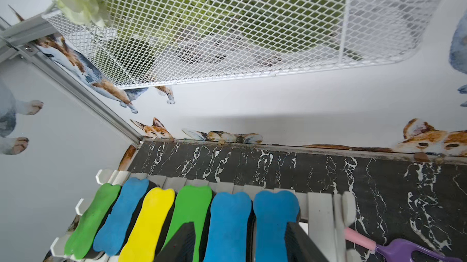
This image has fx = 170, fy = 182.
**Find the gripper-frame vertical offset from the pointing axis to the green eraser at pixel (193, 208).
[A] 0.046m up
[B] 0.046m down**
B

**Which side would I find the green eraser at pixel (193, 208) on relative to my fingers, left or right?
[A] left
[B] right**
A

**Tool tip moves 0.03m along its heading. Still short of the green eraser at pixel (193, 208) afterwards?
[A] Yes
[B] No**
A

